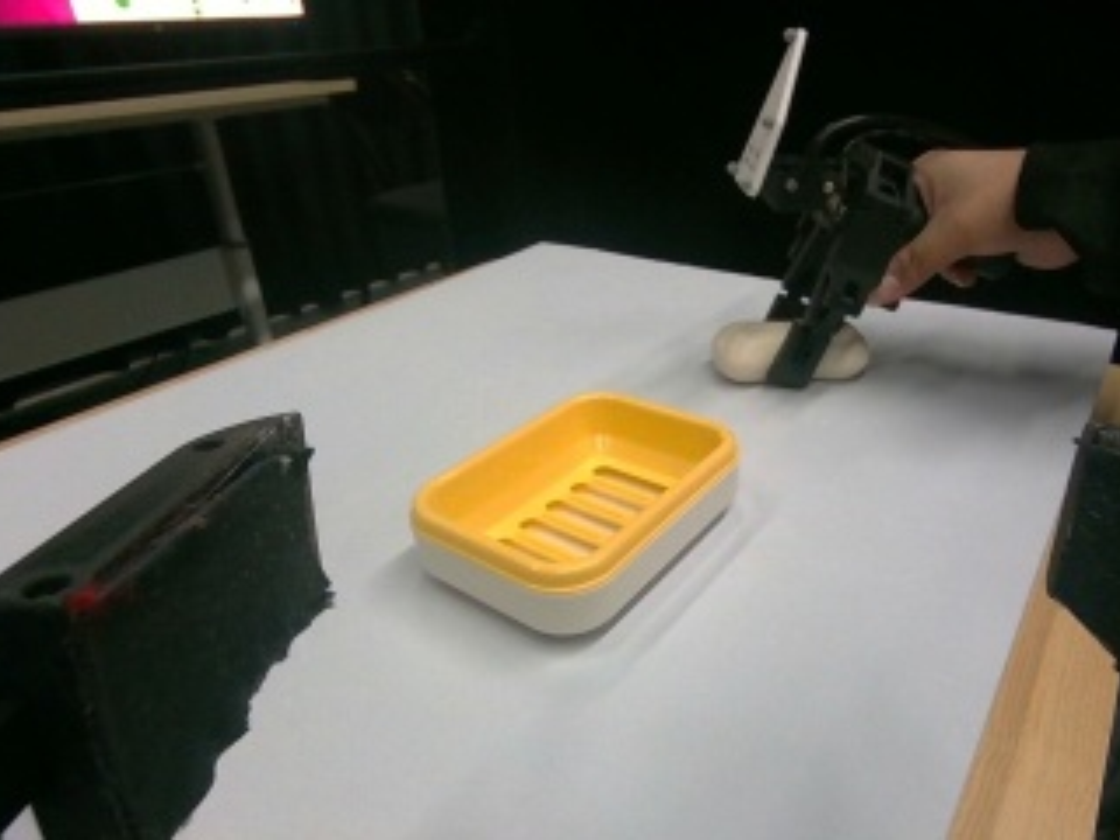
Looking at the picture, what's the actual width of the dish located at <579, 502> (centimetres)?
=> 13.6cm
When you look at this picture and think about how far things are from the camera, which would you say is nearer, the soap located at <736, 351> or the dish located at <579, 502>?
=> the dish
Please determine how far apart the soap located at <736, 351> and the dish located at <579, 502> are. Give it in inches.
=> 6.5in
